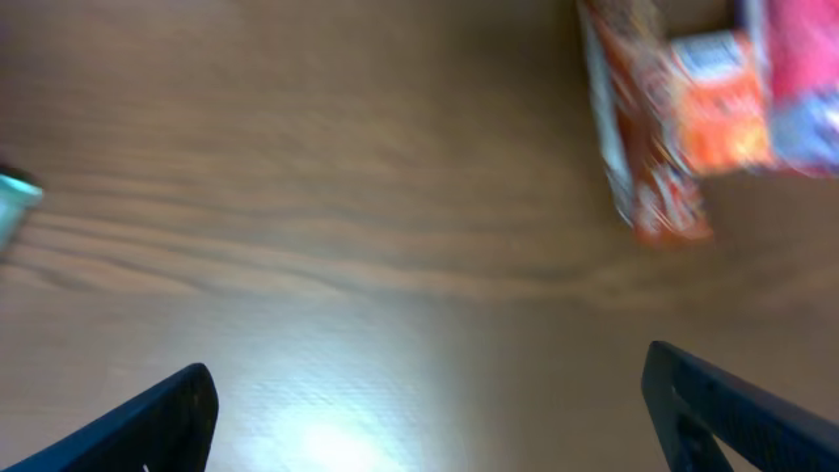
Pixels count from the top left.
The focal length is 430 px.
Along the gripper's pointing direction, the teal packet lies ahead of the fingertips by 6.9 inches.
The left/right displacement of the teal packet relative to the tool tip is 9.7 inches left.
